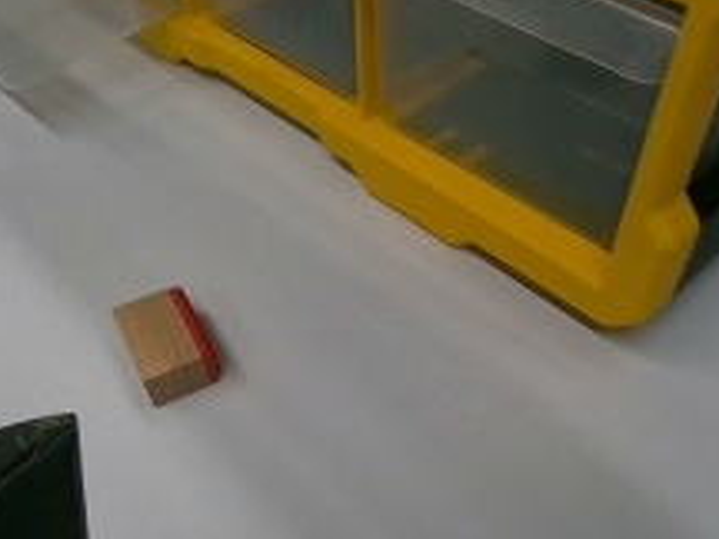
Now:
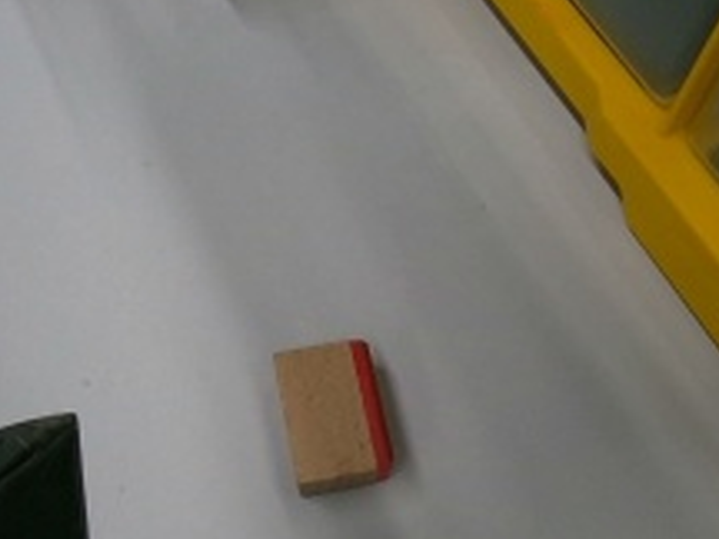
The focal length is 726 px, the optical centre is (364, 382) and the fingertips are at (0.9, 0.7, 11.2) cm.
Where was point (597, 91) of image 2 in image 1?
[314, 107]
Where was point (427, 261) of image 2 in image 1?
[224, 243]
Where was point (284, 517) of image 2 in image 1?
[144, 425]
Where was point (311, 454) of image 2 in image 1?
[150, 360]
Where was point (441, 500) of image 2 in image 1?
[267, 385]
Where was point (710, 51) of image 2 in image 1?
[363, 49]
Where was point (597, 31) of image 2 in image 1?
[305, 75]
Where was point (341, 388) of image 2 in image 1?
[166, 317]
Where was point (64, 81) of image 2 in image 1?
out of view
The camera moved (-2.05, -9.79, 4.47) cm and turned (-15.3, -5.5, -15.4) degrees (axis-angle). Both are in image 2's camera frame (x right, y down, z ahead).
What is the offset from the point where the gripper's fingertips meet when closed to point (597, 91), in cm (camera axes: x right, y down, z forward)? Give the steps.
In image 1: (314, 107)
Lens distortion: small
Corrected for the turn = (314, 107) rotated by (15.3, 5.5, 15.4) degrees = (497, -140)
Parallax in y = -140 − 91 = -231 px
Pixels from centre = -140 − 382 = -522 px
Depth = (focal length × move down − pixels from centre × move ahead) / parallax = (726 × (-9.79) − (-522) × 4.47) / (-231) = (-7107.54 − (-2333.34)) / (-231) = -4774.2 / (-231) = 20.7 cm
Right of the camera = (x − centre x) × depth / focal length = (597 − 364) × 20.7 / 726 = 6.6 cm
Down from the camera = (y − centre y) × depth / focal length = (91 − 382) × 20.7 / 726 = -8.3 cm
Offset = (right, down, depth) − fingertips = (6.6, -8.3, 20.7) − (0.9, 0.7, 11.2) = (5.7, -9.0, 9.5) cm
Between the fingers? no
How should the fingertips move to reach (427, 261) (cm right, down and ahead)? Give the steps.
In image 1: (224, 243)
Lens distortion: small
Corrected for the turn = (224, 243) rotated by (15.3, 5.5, 15.4) degrees = (357, 4)
Parallax in y = 4 − 261 = -257 px
Pixels from centre = 4 − 382 = -378 px
Depth = (focal length × move down − pixels from centre × move ahead) / parallax = (726 × (-9.79) − (-378) × 4.47) / (-257) = (-7107.54 − (-1689.66)) / (-257) = -5417.88 / (-257) = 21.1 cm
Right of the camera = (x − centre x) × depth / focal length = (427 − 364) × 21.1 / 726 = 1.8 cm
Down from the camera = (y − centre y) × depth / focal length = (261 − 382) × 21.1 / 726 = -3.5 cm
Offset = (right, down, depth) − fingertips = (1.8, -3.5, 21.1) − (0.9, 0.7, 11.2) = (0.9, -4.2, 9.9) cm
Between the fingers? no
